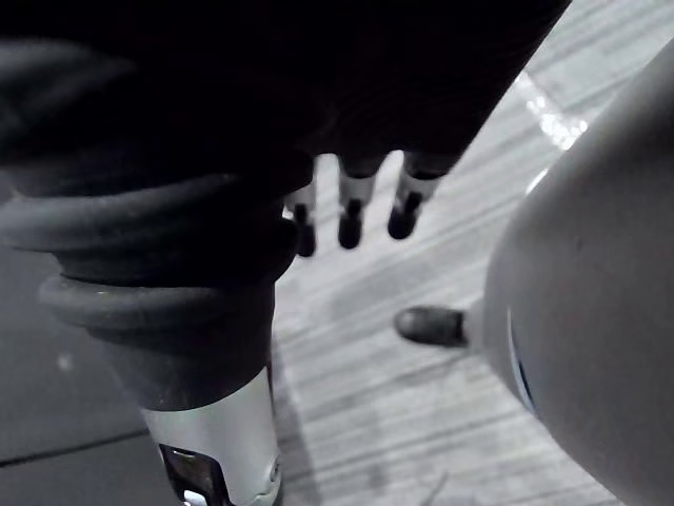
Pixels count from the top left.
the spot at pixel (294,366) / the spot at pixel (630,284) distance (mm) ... 513
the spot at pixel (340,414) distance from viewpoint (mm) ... 523
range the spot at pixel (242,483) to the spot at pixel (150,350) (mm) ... 61
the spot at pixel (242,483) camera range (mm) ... 100
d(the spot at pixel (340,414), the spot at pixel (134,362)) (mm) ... 511
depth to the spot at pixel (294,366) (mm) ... 567
